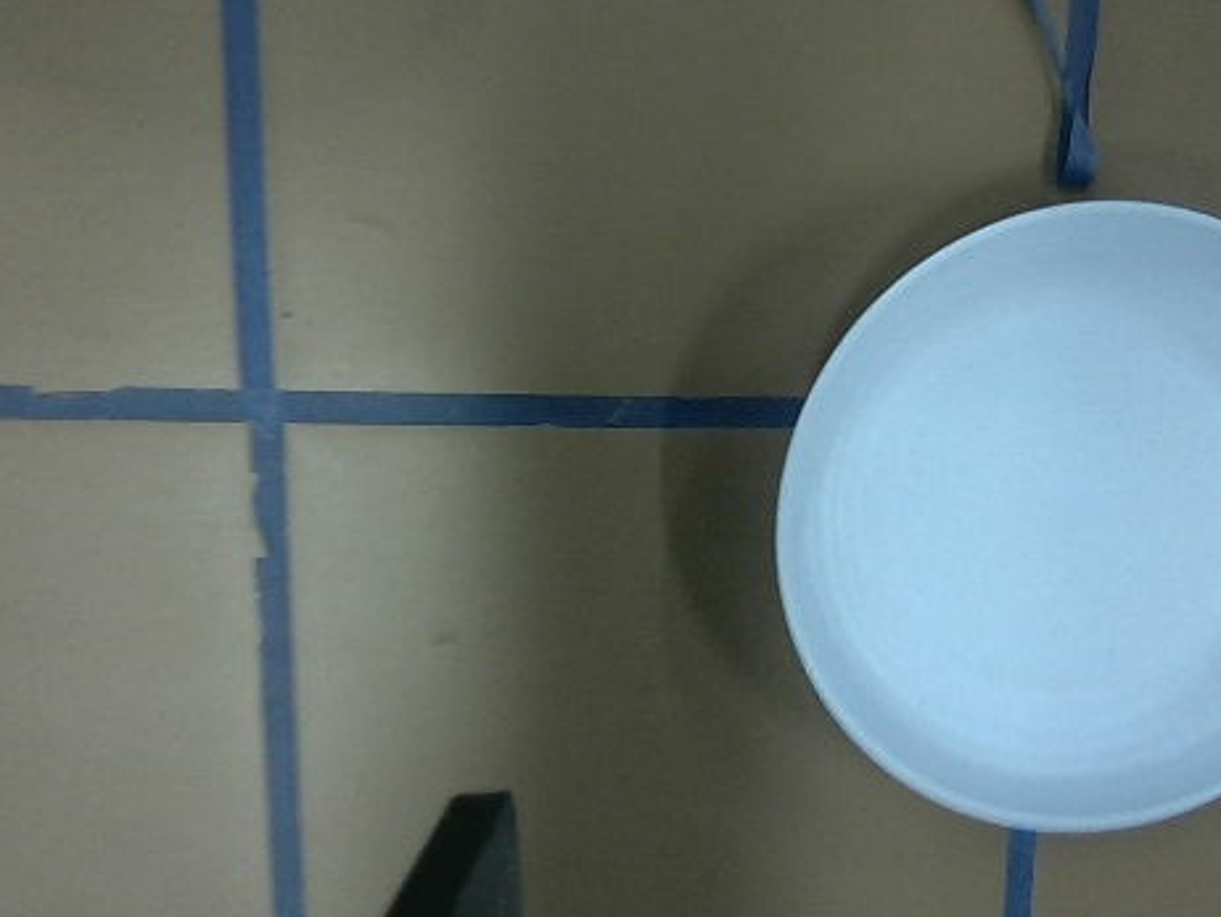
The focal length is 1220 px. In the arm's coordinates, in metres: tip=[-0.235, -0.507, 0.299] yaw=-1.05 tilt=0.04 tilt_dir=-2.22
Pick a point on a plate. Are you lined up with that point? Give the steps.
Plate: at (1090, 511)
Spot straight below the gripper: (813, 430)
Error right in the picture: about 0.102 m
Error up in the picture: about -0.037 m
Picture right, in the arm's axes = (cos(yaw), sin(yaw)) = (cos(-1.05), sin(-1.05)) = (0.498, -0.867)
Picture up, in the arm's axes = (-sin(yaw), cos(yaw)) = (0.867, 0.498)
Move = error right * picture right + error up * picture up = 0.102 * (0.498, -0.867) + (-0.037) * (0.867, 0.498) = (0.019, -0.107) m
New position = tip + move = (-0.235, -0.507) + (0.019, -0.107) = (-0.216, -0.614) m
Distance to move = sqrt(0.019^2 + (-0.107)^2) = 0.109 m
Lined up (within 0.02 m)? 0.109 >= 0.02, so no
